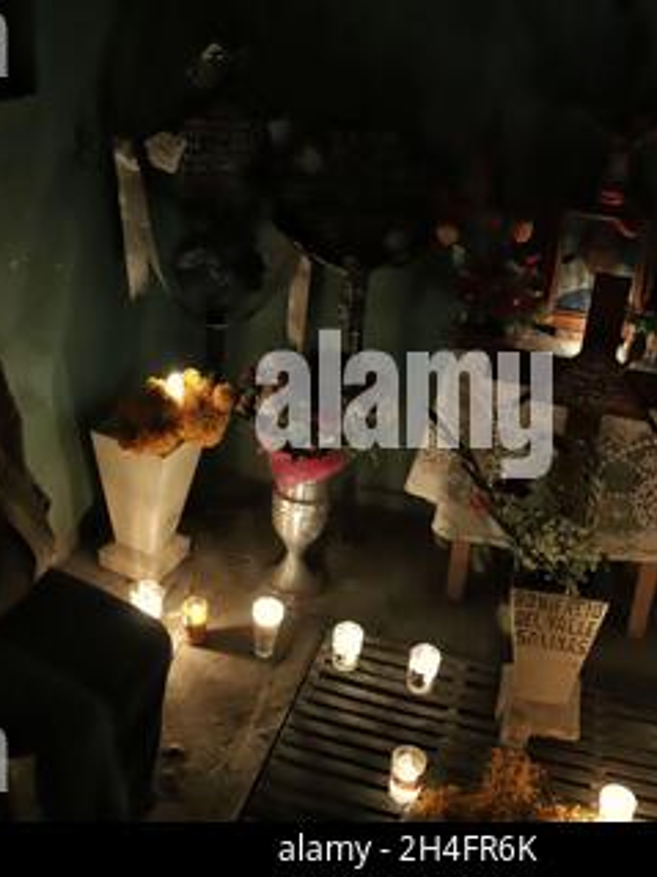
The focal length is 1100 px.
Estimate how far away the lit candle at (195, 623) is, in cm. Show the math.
Edge pixels: (195, 595), (195, 644)
Physical span ≈ 17.4 cm
Apparent span = 644 - 595 = 49 px
Depth = focal length · physical span / apparent span = 1100 · 17.4 / 49 = 390.6 cm
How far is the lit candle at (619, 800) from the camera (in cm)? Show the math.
Edge pixels: (596, 802), (638, 802)
Physical span ≈ 12.0 cm
Apparent span = 638 - 596 = 42 px
Depth = focal length · physical span / apparent span = 1100 · 12.0 / 42 = 314.3 cm
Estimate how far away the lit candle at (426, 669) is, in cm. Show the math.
Edge pixels: (427, 642), (419, 695)
Physical span ≈ 18.1 cm
Apparent span = √((427 - 419)² + (695 - 642)²) = 54 px
Depth = focal length · physical span / apparent span = 1100 · 18.1 / 54 = 368.7 cm
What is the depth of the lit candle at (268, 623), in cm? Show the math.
Edge pixels: (268, 594), (268, 658)
Physical span ≈ 22.1 cm
Apparent span = 658 - 594 = 64 px
Depth = focal length · physical span / apparent span = 1100 · 22.1 / 64 = 379.8 cm
